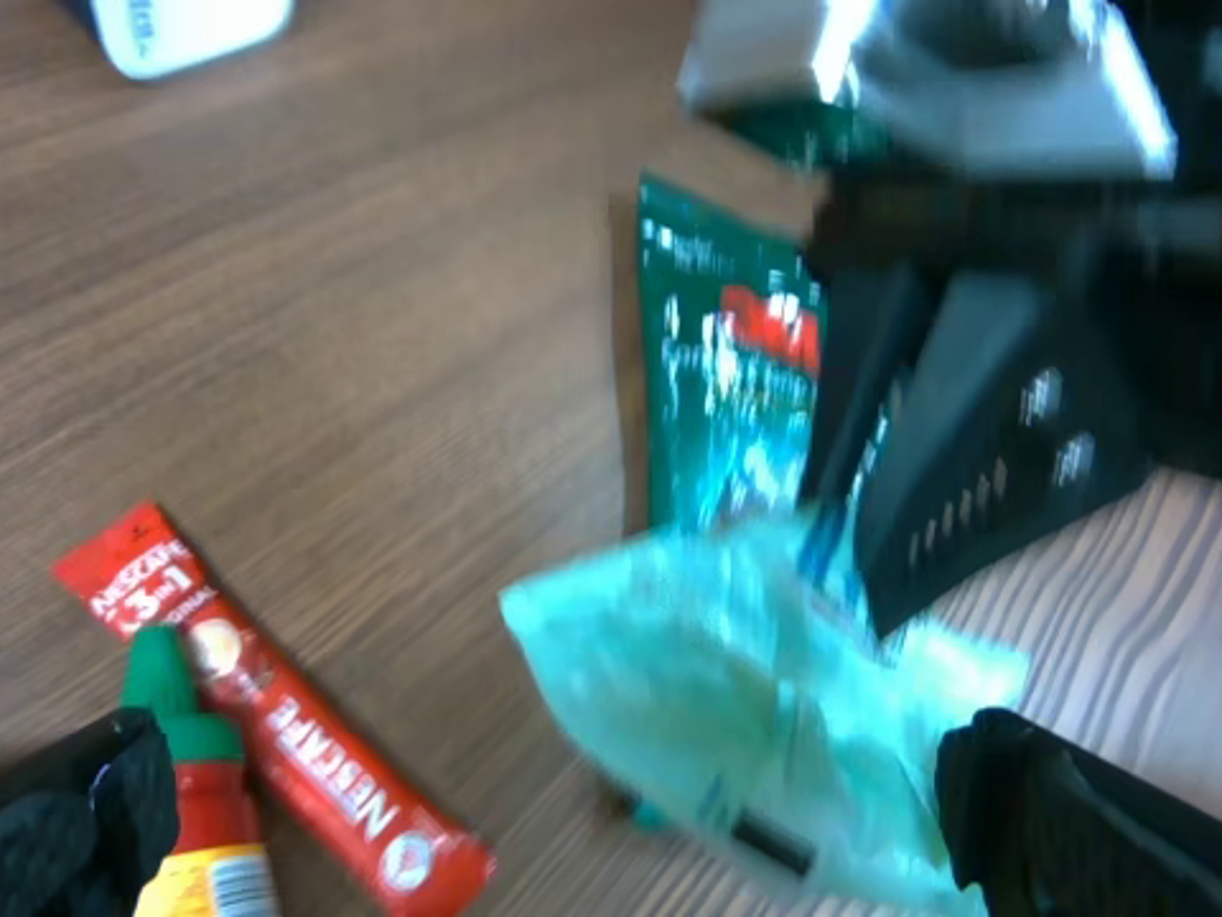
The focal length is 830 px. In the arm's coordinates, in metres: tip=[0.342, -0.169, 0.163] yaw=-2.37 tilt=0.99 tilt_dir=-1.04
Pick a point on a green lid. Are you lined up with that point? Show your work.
Green lid: at (202, 737)
Spot straight below the gripper: (358, 838)
Gap right in the picture ≈ -0.045 m
Gap up in the picture ≈ 0.020 m
Picture right, in the arm's axes = (cos(yaw), sin(yaw)) = (cos(-2.37), sin(-2.37)) = (-0.717, -0.697)
Picture up, in the arm's axes = (-sin(yaw), cos(yaw)) = (0.697, -0.717)
Move = gap right × picture right + gap up × picture up = -0.045 × (-0.717, -0.697) + 0.020 × (0.697, -0.717) = (0.046, 0.017) m
Target = tip + move = (0.342, -0.169) + (0.046, 0.017) = (0.388, -0.152) m
Length of the move = √(0.046² + 0.017²) = 0.049 m
Lined up (within 0.02 m)? 0.049 ≥ 0.02, so no
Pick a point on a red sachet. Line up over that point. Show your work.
Red sachet: at (141, 582)
Spot straight below the gripper: (358, 838)
Gap right in the picture ≈ -0.071 m
Gap up in the picture ≈ 0.066 m
Picture right, in the arm's axes = (cos(yaw), sin(yaw)) = (cos(-2.37), sin(-2.37)) = (-0.717, -0.697)
Picture up, in the arm's axes = (-sin(yaw), cos(yaw)) = (0.697, -0.717)
Move = gap right × picture right + gap up × picture up = -0.071 × (-0.717, -0.697) + 0.066 × (0.697, -0.717) = (0.097, 0.002) m
Target = tip + move = (0.342, -0.169) + (0.097, 0.002) = (0.439, -0.167) m
Length of the move = √(0.097² + 0.002²) = 0.097 m
Lined up before the move (within 0.02 m)? 0.097 ≥ 0.02, so no
